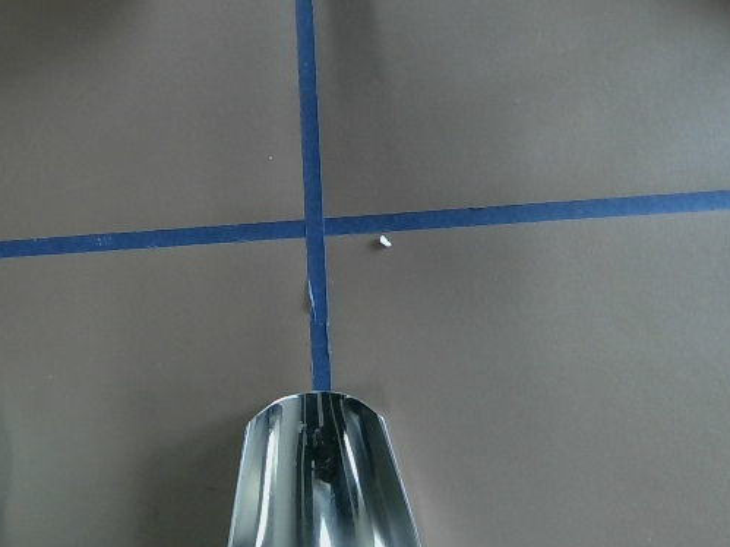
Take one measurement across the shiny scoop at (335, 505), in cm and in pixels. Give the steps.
Real size ≈ 8.6 cm
Edge pixels: (234, 505), (408, 505)
Size in pixels = 408 − 234 = 174 px
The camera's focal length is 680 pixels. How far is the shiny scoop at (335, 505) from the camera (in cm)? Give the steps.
Distance = focal length × real size ÷ size in pixels = 680 × 8.6 ÷ 174 = 33.6 cm
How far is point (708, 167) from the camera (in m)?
0.356
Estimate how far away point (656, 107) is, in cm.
36.2
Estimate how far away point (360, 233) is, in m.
0.371
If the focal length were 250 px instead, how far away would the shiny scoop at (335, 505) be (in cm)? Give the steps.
Distance = focal length × real size ÷ size in pixels = 250 × 8.6 ÷ 174 = 12.4 cm
